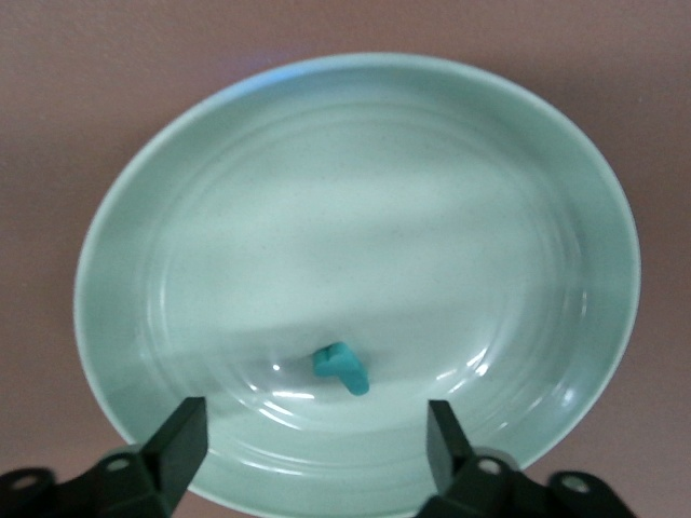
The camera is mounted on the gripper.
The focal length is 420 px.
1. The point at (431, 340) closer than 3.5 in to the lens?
Nope
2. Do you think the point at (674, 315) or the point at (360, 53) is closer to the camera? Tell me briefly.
The point at (360, 53) is nearer.
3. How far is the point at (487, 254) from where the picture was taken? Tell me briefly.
It's 6.3 in away.
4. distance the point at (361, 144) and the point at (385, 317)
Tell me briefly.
The distance is about 2.8 in.
